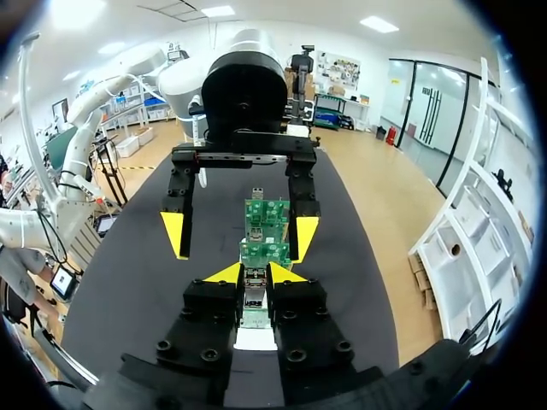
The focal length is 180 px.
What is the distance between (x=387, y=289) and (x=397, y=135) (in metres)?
3.941

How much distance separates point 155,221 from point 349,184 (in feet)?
6.494

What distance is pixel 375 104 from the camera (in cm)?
350.4

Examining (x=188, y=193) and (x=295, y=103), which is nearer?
(x=188, y=193)

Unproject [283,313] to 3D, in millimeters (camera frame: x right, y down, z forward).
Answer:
(9, 50, 68)

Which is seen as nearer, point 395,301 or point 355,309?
point 355,309

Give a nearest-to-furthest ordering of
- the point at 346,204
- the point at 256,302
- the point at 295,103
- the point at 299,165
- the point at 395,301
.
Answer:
the point at 256,302 → the point at 299,165 → the point at 346,204 → the point at 395,301 → the point at 295,103

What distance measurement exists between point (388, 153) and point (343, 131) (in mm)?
1129

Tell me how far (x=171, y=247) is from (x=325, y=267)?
32.6 centimetres

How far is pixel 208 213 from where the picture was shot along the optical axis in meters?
0.438

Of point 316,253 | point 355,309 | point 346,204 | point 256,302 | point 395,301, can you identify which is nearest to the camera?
point 256,302

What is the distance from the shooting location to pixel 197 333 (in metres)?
0.053

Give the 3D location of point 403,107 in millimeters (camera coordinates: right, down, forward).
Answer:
(3291, -2159, 2824)

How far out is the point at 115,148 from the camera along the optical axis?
238.3cm

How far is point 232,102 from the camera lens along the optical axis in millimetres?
122

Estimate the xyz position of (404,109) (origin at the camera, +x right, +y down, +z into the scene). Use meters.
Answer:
(3.289, -2.085, 2.818)

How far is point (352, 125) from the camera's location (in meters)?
3.592

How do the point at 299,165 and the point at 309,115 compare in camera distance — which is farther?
the point at 309,115

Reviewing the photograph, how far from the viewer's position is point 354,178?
1991 mm

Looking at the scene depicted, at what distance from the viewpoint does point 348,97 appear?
3.481m

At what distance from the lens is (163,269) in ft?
1.003

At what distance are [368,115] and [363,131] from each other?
0.597m

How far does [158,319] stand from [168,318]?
2.1cm
